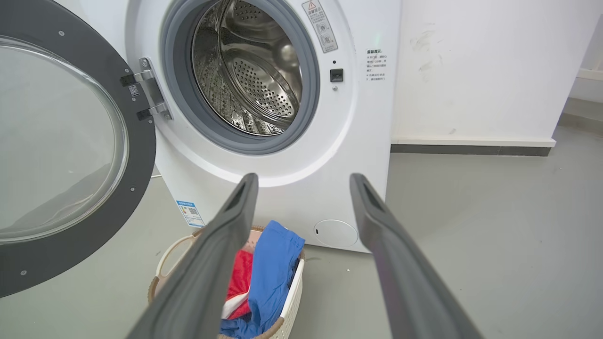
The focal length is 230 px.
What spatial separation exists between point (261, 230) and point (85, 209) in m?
0.37

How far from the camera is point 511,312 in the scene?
0.48 metres

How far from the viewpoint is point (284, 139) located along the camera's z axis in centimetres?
51.1

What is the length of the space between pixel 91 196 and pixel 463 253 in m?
0.90

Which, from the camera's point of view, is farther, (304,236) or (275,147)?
(304,236)

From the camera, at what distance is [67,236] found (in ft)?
1.47

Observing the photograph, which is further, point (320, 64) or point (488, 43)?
point (488, 43)

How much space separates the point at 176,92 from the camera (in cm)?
52.4

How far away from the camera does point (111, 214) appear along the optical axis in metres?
0.51

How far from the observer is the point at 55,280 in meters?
0.70

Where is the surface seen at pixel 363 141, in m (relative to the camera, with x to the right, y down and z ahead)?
(0.122, -0.049, 0.441)

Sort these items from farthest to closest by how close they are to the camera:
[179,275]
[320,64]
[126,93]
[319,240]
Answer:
[319,240] → [126,93] → [320,64] → [179,275]

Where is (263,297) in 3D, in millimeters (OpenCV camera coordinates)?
(-65, 239, 424)

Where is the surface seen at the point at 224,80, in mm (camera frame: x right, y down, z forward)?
(-256, -300, 805)

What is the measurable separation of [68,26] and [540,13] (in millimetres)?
1224

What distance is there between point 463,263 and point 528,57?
2.418 feet

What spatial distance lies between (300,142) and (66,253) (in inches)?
20.93

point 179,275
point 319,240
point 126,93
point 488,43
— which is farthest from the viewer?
point 488,43

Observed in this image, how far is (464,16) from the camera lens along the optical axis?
0.75 m

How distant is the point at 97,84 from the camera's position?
0.43 m

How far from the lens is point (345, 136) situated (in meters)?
0.45

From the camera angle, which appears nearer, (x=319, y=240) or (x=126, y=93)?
(x=126, y=93)

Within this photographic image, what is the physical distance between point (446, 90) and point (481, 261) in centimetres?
62.1
